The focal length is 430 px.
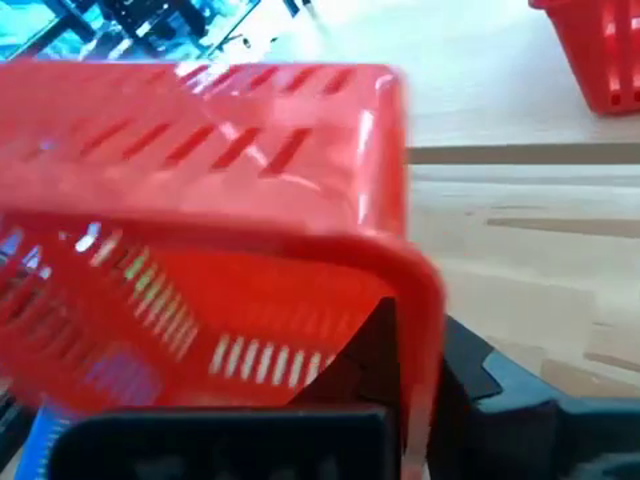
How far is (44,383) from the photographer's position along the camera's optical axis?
15.2 centimetres

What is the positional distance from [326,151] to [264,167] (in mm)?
11

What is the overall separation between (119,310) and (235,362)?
5.2 cm

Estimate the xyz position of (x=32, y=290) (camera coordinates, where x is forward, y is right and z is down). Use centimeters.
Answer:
(14.9, -9.3, 1.6)

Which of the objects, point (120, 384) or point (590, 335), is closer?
point (120, 384)

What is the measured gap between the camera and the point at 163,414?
0.117ft

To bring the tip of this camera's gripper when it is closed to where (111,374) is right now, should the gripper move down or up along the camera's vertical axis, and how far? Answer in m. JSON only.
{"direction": "down", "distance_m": 0.032}

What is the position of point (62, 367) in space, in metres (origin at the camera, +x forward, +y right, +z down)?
(0.157, -0.088, 0.044)

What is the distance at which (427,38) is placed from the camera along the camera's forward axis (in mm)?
265

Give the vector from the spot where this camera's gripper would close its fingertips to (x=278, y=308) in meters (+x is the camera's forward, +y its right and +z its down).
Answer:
(0.087, -0.040, 0.012)

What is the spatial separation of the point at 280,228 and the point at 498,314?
0.270 metres

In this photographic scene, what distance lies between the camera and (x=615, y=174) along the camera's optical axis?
0.306m

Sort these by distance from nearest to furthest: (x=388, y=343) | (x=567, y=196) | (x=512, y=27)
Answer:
1. (x=388, y=343)
2. (x=512, y=27)
3. (x=567, y=196)

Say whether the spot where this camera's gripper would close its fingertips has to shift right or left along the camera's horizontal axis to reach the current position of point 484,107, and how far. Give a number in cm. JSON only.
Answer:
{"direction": "right", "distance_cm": 5.7}

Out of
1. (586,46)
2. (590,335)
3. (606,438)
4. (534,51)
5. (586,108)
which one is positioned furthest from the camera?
(590,335)

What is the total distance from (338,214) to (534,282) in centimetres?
27.5

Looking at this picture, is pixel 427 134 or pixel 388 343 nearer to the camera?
pixel 388 343

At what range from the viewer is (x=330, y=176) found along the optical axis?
0.069m

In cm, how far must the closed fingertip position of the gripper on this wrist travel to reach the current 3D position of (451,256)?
24.8

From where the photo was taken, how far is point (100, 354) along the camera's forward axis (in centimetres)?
16.8

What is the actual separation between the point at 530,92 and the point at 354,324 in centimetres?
13.2

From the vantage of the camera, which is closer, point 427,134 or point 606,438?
point 606,438

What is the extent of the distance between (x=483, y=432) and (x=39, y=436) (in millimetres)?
449

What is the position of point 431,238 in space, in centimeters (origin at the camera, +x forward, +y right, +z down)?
(36.3, 9.6, -0.2)

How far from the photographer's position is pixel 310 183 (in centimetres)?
6.8

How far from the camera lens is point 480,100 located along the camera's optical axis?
0.662ft

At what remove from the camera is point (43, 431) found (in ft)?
1.292
